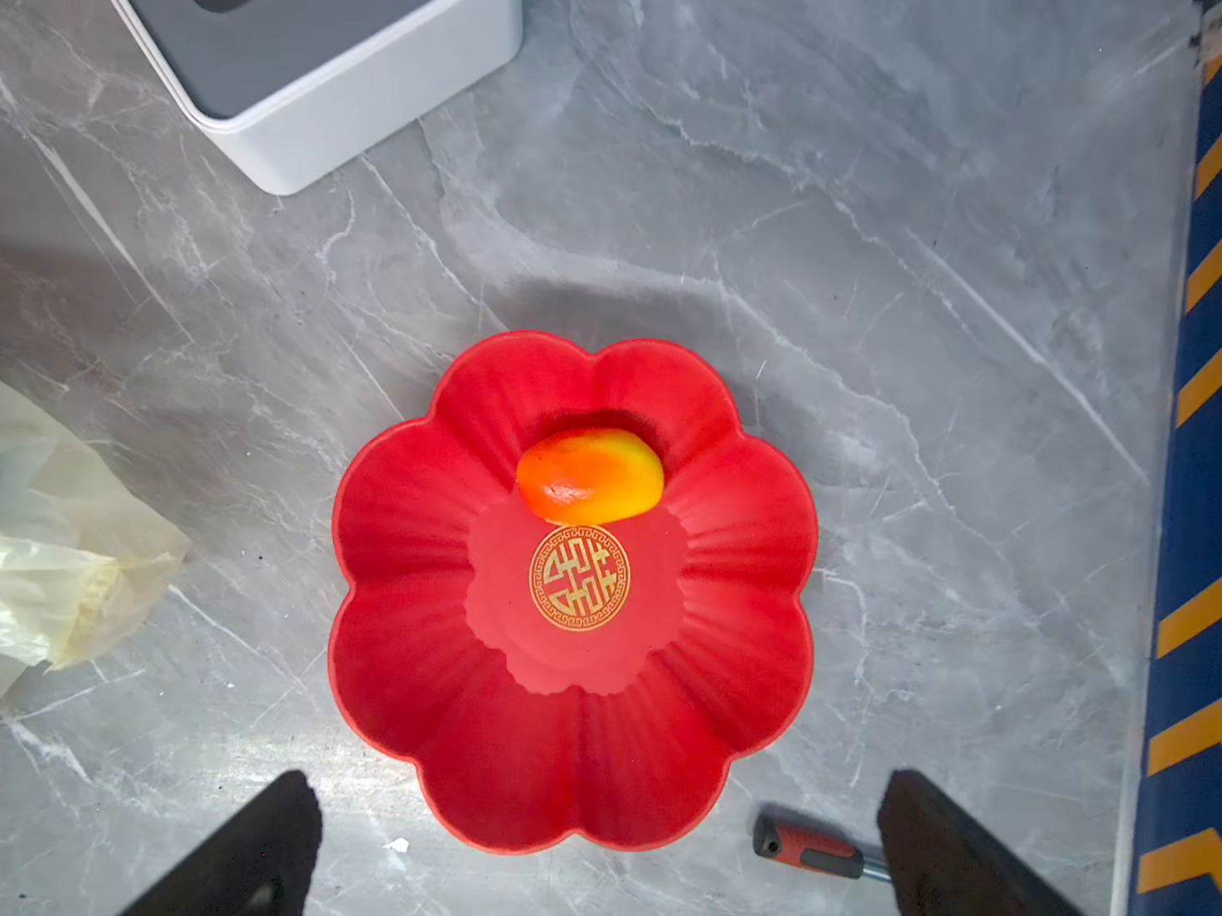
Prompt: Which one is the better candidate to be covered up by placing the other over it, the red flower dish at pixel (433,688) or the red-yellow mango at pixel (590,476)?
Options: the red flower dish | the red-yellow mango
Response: the red-yellow mango

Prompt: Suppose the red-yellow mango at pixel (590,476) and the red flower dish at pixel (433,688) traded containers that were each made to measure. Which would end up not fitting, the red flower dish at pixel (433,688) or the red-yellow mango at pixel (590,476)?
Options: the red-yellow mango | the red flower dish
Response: the red flower dish

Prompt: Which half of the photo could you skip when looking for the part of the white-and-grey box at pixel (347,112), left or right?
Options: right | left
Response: right

